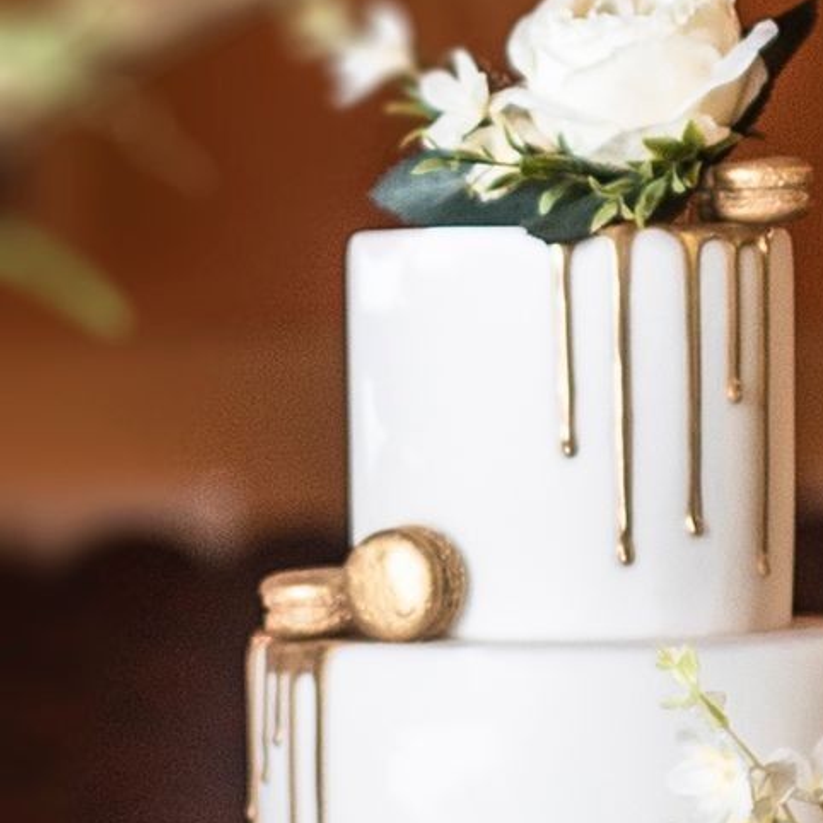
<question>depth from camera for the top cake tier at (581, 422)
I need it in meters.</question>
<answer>1.494 meters, roughly.</answer>
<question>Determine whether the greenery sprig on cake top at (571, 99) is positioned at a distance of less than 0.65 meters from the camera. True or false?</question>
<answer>False</answer>
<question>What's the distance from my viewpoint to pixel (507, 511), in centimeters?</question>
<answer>Depth: 150.9 centimeters.</answer>
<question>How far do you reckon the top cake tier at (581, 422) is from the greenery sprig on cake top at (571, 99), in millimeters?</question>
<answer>Around 109 millimeters, point to point.</answer>
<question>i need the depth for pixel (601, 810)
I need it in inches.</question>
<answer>Its depth is about 58.4 inches.</answer>
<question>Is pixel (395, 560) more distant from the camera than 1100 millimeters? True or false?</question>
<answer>True</answer>
